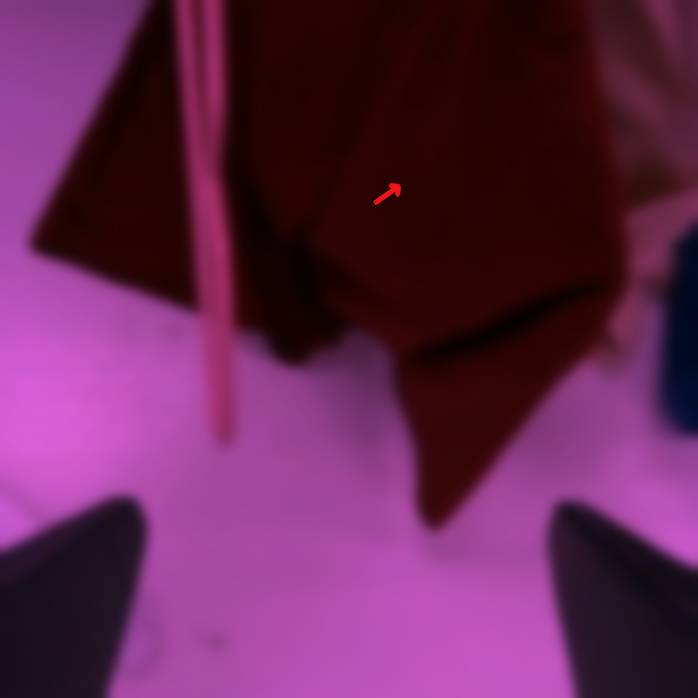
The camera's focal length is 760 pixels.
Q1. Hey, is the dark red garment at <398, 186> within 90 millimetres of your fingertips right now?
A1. no

